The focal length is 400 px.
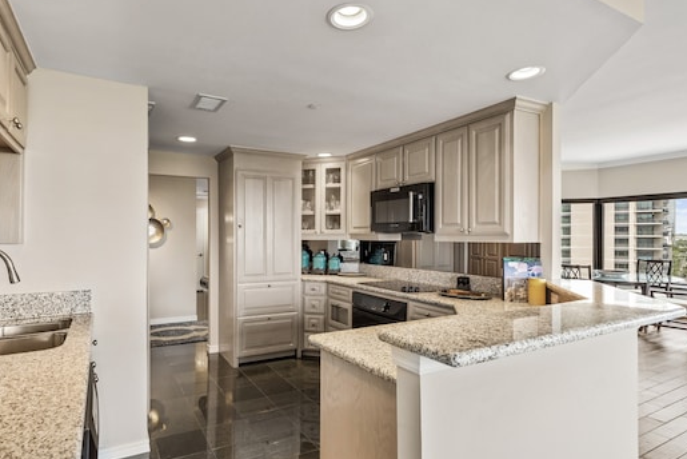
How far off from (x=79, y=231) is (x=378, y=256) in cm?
329

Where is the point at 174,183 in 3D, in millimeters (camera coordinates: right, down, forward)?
(-2652, -715, 6120)

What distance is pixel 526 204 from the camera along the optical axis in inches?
117

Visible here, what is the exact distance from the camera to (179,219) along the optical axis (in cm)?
616

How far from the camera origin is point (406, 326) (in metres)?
1.37

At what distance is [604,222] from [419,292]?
5210mm

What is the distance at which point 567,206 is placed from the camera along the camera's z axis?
7.44 metres

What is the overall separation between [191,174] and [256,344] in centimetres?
208

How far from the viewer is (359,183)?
4587 millimetres

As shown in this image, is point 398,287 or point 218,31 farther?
point 398,287

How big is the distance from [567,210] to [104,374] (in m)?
7.53

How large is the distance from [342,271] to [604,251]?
4.84 metres

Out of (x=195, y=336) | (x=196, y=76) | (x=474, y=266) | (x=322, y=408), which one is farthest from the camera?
(x=195, y=336)

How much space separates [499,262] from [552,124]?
45.2 inches

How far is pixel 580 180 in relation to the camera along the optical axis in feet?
24.0

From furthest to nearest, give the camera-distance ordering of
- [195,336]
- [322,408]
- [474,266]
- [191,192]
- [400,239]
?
[191,192], [195,336], [400,239], [474,266], [322,408]

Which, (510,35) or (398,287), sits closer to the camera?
(510,35)

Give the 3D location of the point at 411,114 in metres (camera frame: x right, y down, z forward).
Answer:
(0.50, -0.87, 3.16)

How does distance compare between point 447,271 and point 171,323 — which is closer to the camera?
point 447,271

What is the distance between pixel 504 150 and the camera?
2946mm

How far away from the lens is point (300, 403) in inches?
129

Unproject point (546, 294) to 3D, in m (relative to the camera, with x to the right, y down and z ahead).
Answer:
(1.38, 0.45, 2.87)

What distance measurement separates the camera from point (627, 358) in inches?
68.6
